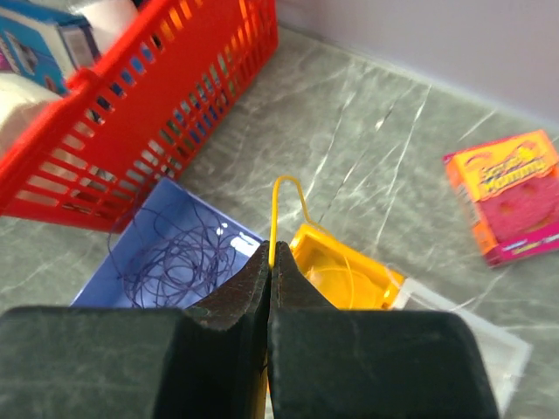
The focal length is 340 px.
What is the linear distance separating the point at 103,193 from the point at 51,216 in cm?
5.8

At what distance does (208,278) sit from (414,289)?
0.259m

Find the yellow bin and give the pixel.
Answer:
(349, 271)

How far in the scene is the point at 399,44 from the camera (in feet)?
1.565

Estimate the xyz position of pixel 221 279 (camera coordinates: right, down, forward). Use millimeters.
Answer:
(-85, 95, 451)

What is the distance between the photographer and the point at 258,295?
0.286 feet

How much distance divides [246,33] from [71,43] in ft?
0.707

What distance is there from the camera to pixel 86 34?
329mm

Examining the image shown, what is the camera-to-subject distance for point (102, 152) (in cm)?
35.4

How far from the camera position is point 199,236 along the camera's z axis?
0.475m

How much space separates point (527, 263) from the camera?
39.7 cm

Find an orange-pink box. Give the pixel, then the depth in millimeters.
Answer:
[511, 196], 386 millimeters

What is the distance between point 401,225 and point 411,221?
14 mm

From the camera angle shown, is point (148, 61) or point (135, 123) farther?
point (135, 123)

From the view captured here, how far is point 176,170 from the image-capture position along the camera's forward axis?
19.35 inches

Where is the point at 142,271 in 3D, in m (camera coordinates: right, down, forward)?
(-0.198, 0.088, 0.473)

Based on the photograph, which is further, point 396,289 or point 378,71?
point 378,71

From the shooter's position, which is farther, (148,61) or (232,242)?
(232,242)

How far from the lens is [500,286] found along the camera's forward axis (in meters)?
0.395
